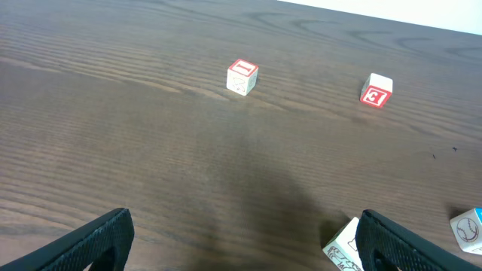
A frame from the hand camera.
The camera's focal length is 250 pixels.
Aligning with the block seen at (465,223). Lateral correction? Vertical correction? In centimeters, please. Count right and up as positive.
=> +20.3, -9.6
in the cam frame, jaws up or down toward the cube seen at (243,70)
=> up
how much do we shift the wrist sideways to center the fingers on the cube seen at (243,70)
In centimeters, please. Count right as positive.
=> +0.1
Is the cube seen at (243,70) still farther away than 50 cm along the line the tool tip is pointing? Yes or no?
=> No.
